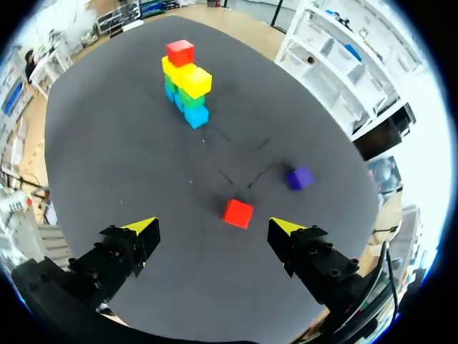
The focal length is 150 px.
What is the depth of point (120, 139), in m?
0.23
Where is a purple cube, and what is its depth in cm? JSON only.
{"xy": [300, 178], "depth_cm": 20.8}
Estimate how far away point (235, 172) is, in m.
0.23
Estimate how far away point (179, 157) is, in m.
0.23
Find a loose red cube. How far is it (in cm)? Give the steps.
Pixel: (238, 212)
Edges: (234, 226), (242, 202)
Apparent size = sqrt((242 - 234)**2 + (226 - 202)**2) = 25 px
Real size ~ 3.2 cm
Distance = focal length * real size / apparent size = 150 * 3.2 / 25 = 19.2 cm
